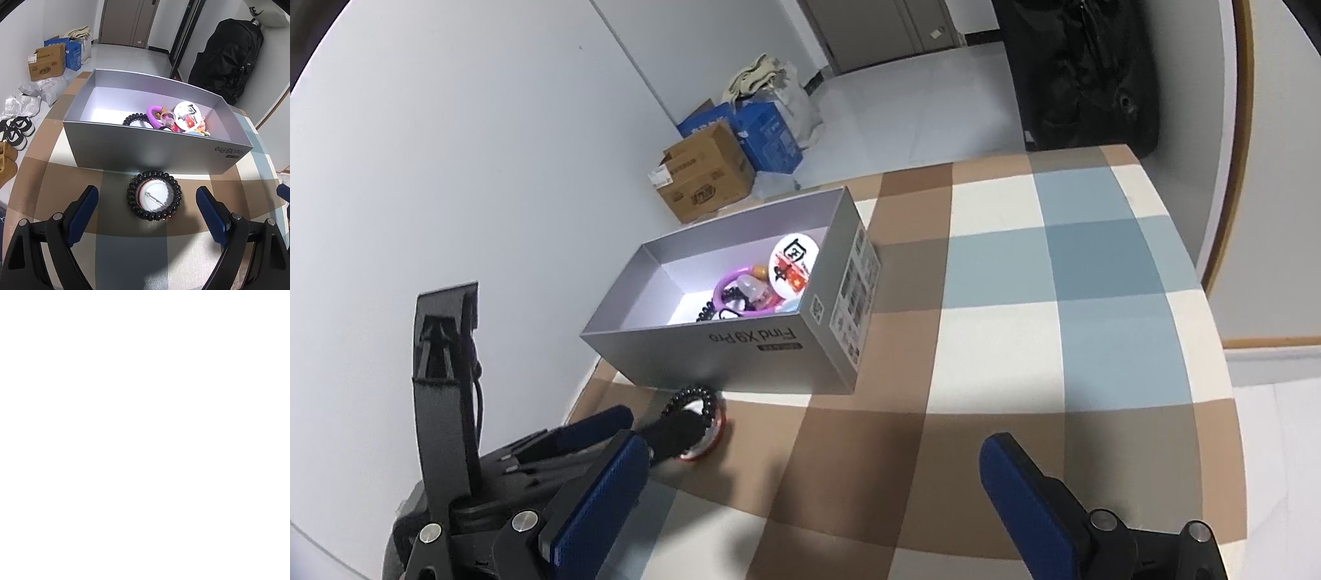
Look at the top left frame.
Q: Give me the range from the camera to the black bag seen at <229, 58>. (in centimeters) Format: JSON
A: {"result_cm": 33.0}
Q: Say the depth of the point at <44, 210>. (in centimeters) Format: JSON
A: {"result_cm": 9.0}
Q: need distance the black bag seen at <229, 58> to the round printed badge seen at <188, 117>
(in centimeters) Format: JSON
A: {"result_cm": 37.4}
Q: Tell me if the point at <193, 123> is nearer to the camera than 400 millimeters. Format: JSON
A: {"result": true}
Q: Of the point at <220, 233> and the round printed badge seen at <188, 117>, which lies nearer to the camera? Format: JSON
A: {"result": "point at <220, 233>"}
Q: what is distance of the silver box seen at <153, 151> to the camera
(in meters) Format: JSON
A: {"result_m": 0.112}
